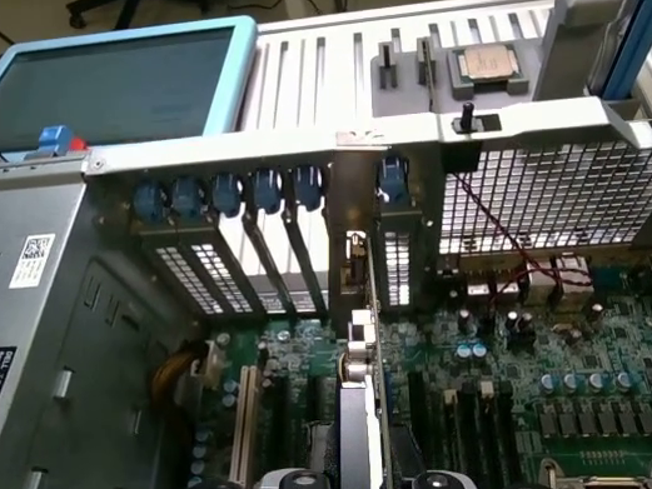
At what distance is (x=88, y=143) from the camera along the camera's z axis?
0.445 m

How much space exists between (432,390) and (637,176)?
0.523ft

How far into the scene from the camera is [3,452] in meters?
0.165

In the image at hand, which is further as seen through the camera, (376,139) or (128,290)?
(128,290)

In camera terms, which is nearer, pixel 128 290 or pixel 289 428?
pixel 128 290

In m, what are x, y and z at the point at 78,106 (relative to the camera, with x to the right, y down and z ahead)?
(-0.244, -0.136, 0.481)

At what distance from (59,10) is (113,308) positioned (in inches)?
105.01

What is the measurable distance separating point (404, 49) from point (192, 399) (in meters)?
0.395

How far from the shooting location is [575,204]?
0.850 feet

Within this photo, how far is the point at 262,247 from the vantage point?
26.1 centimetres

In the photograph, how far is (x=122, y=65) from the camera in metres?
0.511

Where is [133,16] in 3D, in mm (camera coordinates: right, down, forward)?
(-919, -1086, 2340)

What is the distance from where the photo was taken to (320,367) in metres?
0.313

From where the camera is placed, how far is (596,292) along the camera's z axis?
31.3 centimetres

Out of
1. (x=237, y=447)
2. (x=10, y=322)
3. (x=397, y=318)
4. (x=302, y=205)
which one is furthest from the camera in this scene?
(x=397, y=318)

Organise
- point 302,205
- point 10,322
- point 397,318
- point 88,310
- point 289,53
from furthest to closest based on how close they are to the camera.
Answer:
point 289,53 → point 397,318 → point 302,205 → point 88,310 → point 10,322

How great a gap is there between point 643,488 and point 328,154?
9.22 inches

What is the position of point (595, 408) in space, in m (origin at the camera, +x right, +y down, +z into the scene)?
(0.152, 0.092, 0.275)

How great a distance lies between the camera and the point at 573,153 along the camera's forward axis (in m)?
0.229

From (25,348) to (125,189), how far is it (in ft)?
0.310

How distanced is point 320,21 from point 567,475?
499 millimetres

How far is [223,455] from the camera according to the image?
0.950 feet

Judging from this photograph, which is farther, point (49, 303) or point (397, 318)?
point (397, 318)
